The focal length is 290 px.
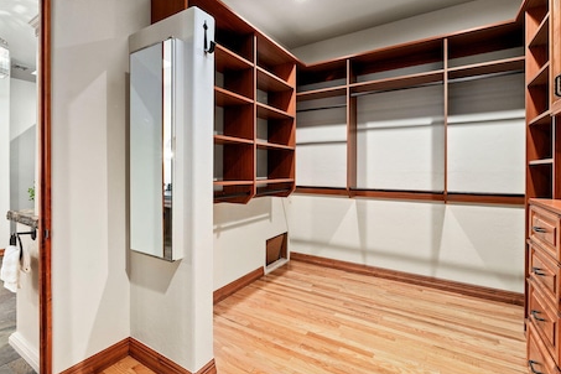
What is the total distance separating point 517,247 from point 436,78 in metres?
1.74

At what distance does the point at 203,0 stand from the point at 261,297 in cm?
262

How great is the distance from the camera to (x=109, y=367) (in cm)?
187

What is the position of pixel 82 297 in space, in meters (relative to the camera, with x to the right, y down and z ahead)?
(-1.19, 0.65, 1.69)

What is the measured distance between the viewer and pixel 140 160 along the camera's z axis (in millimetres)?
1719

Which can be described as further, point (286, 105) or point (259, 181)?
point (286, 105)

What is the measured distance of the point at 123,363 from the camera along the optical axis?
1.92 m

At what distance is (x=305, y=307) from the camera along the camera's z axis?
2.81 m

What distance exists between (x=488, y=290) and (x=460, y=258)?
337 mm

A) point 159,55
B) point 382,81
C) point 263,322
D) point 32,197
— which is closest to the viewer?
point 159,55

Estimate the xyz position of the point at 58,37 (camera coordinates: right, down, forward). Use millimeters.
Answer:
(-1252, -840, 1438)

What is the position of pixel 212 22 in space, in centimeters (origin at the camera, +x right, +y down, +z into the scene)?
(-42, -100, 165)

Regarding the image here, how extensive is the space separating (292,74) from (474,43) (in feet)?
5.95

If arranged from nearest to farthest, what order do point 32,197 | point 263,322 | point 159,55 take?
point 159,55 < point 263,322 < point 32,197

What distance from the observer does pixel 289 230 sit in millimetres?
4038

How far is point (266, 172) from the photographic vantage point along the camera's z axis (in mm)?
3658

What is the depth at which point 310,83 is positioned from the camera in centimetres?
391

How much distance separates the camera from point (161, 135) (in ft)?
5.21

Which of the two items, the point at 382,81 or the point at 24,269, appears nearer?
the point at 24,269

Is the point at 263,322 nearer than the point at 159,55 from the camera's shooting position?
No

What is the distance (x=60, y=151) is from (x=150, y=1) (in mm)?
1273

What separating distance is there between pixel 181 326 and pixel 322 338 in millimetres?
1105

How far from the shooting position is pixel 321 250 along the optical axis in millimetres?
3913
